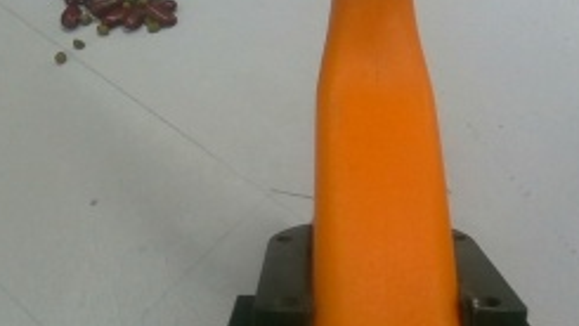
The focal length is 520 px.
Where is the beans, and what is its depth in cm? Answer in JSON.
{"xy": [114, 3], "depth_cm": 25.5}
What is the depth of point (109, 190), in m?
0.207
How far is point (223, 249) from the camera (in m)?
0.196
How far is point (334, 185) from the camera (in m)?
0.091
